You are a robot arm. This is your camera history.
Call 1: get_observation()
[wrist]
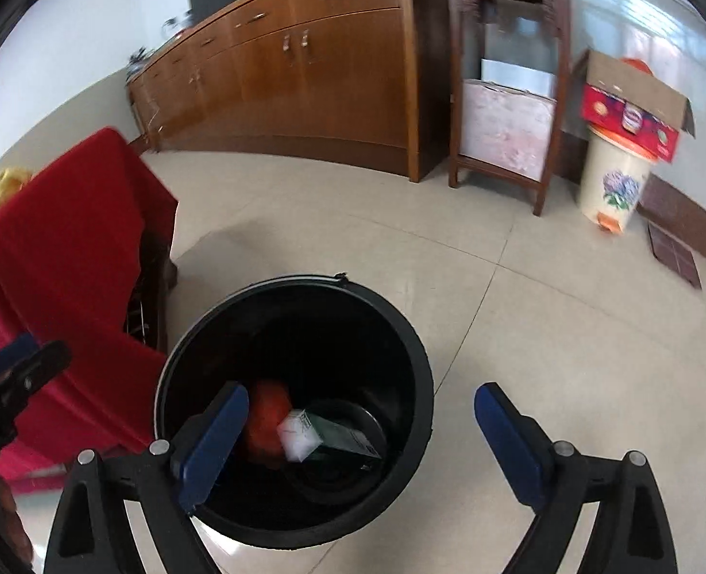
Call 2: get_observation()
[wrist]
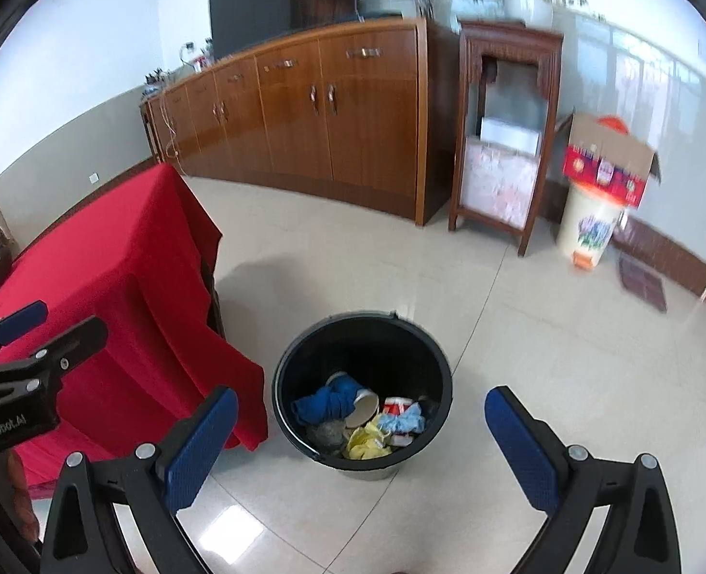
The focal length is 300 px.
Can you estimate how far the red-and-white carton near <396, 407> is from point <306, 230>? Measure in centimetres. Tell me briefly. Close to 83.2 centimeters.
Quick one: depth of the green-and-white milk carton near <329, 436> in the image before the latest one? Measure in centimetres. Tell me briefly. 31.3 centimeters, roughly.
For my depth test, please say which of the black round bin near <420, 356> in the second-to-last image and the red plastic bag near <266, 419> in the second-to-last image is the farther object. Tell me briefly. The red plastic bag.
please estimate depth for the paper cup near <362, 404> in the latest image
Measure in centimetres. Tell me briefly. Looks like 46.0 centimeters.
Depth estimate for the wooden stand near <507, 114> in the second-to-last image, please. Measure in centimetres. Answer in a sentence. The depth is 60.8 centimeters.
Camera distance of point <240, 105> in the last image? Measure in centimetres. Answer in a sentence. That's 121.5 centimeters.
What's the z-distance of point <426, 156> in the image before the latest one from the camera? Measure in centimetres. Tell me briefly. Roughly 86.4 centimeters from the viewpoint.
